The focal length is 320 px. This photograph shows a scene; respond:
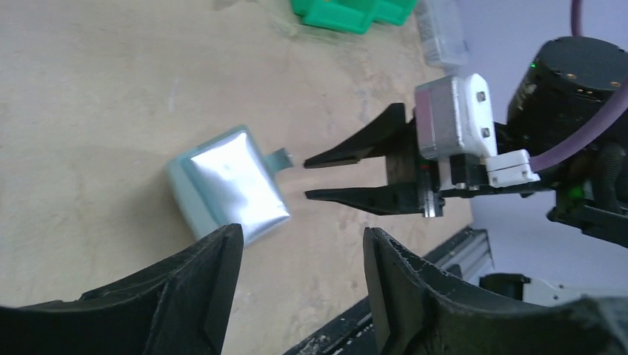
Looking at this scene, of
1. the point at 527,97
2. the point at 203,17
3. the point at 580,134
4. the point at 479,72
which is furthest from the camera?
the point at 479,72

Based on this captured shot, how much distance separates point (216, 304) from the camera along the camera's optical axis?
11.0 cm

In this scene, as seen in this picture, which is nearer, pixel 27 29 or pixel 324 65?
pixel 27 29

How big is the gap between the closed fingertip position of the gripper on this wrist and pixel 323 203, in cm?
25.2

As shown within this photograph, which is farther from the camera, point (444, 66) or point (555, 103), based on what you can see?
point (444, 66)

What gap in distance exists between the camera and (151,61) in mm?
273

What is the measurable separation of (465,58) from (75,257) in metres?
0.784

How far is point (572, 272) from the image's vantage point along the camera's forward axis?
663mm

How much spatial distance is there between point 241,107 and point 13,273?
0.720 ft

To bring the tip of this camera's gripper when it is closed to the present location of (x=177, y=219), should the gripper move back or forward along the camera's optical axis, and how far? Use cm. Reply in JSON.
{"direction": "forward", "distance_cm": 12.4}

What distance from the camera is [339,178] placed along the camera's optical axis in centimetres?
42.7

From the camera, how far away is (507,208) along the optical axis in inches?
28.87

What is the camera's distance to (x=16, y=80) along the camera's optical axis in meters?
0.210

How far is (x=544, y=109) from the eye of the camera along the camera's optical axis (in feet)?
0.653

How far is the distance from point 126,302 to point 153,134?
23.6cm

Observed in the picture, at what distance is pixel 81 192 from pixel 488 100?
27.3 centimetres

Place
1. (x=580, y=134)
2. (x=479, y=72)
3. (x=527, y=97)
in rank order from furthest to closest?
(x=479, y=72), (x=527, y=97), (x=580, y=134)

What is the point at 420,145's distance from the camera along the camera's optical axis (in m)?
0.175

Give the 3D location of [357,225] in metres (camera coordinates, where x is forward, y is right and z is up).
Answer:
(0.441, 0.054, -0.065)

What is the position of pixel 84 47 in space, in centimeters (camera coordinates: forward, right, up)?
(23.9, -17.7, 9.9)

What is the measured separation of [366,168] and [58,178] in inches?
14.11

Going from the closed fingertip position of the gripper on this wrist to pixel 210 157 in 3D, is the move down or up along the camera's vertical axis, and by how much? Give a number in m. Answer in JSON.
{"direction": "up", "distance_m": 0.043}

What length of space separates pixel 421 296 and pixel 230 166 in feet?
0.791

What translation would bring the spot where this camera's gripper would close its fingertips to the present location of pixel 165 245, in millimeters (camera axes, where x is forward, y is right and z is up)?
(115, -119, -31)

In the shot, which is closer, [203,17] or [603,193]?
[603,193]

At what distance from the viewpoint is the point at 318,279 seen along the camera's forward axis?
0.377 m

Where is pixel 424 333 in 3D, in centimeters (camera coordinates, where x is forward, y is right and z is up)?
(6.9, 2.3, -3.3)
